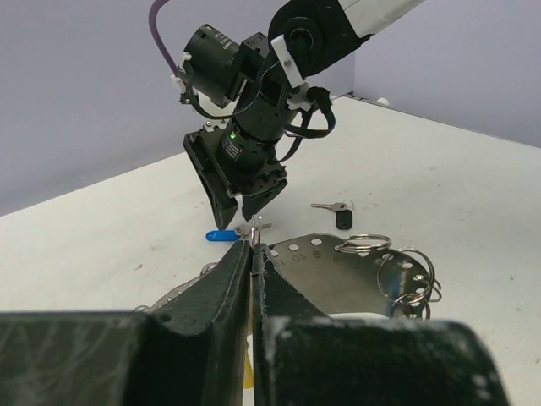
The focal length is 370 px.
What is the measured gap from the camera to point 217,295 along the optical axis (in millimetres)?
89

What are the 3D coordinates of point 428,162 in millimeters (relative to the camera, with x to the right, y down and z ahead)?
(267, -68, 623)

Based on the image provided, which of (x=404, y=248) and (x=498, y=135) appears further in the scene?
(x=498, y=135)

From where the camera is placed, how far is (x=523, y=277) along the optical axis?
15.58 inches

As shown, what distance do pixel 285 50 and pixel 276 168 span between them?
0.163 metres

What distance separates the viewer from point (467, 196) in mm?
530

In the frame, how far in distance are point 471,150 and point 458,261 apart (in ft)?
0.994

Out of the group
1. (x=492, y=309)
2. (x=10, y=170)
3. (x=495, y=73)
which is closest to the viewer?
(x=492, y=309)

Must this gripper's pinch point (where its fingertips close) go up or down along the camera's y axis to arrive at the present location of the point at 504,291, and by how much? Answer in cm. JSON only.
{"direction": "down", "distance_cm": 7.4}

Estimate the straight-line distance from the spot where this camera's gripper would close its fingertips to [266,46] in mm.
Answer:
238

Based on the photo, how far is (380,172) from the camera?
60.8cm

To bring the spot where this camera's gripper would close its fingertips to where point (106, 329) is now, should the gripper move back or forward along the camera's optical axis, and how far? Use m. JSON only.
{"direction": "back", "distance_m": 0.117}

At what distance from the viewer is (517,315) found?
354mm

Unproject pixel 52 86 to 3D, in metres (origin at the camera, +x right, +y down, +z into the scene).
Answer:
(-0.361, -0.193, 0.599)

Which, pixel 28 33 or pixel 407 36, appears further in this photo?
pixel 407 36

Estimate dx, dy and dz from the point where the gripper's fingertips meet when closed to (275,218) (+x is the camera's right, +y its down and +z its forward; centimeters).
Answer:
(1.4, 0.4, 37.7)

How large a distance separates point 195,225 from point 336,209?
204 mm

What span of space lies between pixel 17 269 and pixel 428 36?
0.862 m

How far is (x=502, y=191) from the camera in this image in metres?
0.533

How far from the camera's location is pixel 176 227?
528 millimetres

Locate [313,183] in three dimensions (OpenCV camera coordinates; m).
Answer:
(0.070, -0.032, 0.599)

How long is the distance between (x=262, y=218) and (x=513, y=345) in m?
0.324

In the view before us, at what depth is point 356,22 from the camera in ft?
0.884

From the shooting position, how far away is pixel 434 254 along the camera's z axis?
0.438 meters

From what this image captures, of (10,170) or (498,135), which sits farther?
(498,135)

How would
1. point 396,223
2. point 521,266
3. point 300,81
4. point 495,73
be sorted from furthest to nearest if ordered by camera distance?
point 495,73 > point 396,223 > point 521,266 > point 300,81

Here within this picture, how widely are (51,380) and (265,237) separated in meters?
0.464
